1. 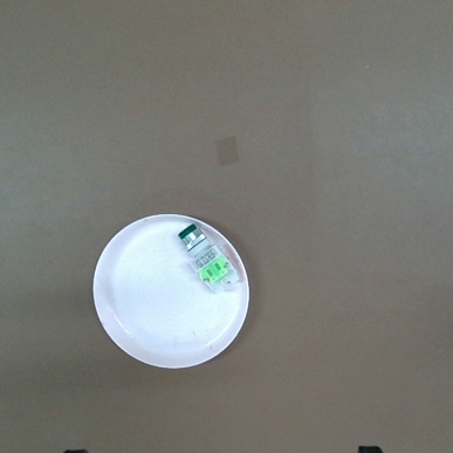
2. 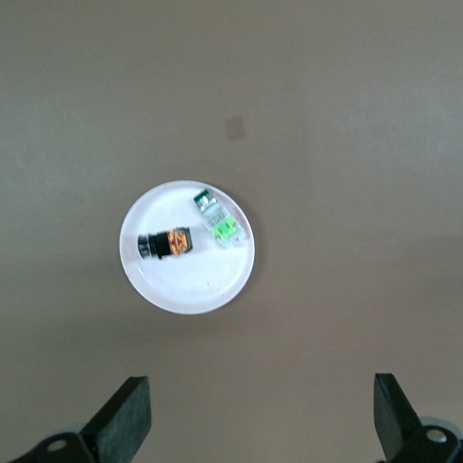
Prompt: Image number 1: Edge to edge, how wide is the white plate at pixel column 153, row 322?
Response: My estimate is 18.8 centimeters.

